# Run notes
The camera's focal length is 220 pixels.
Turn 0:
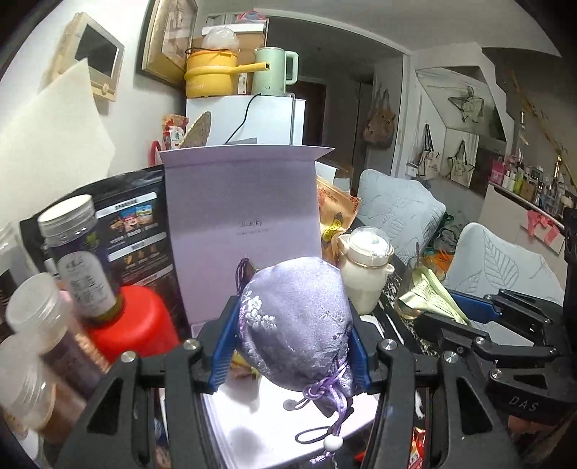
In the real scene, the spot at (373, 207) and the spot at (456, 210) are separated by 1708 millimeters, point to point.
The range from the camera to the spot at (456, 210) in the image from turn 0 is 1763 millimeters.
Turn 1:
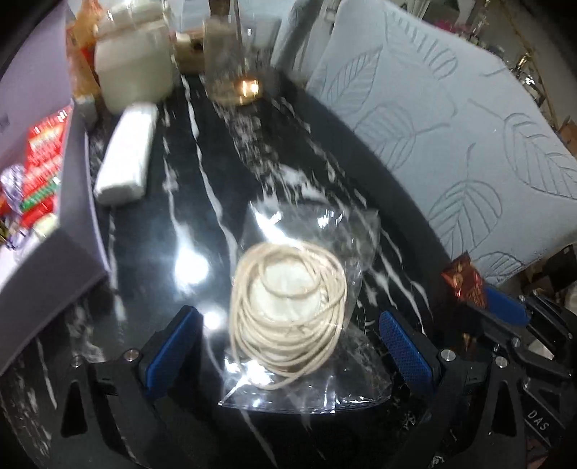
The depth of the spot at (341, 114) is 280 millimeters.
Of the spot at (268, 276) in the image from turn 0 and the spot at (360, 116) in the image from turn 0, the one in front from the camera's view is the spot at (268, 276) in the image from turn 0.
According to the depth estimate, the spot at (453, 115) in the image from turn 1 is 174 millimeters from the camera.
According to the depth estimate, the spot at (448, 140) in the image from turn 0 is 1653 millimeters from the camera.
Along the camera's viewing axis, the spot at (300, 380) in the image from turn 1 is 108 millimeters out.
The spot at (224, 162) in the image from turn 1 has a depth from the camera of 170 millimeters.
